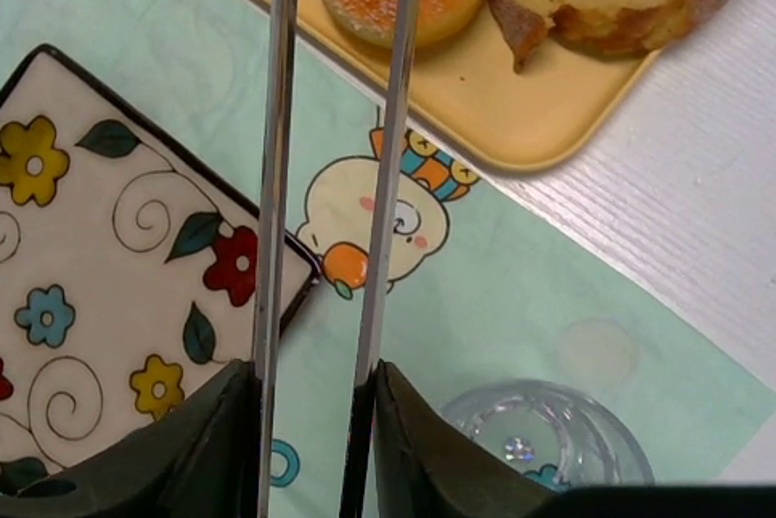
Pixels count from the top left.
If you read the photo like a line of Hebrew text, does the yellow tray seen at [505, 121] come after or before the middle?

before

If I flick the yellow tray seen at [505, 121] sideways toward whichever left-or-right border of the image is farthest, does it go left or right?

left

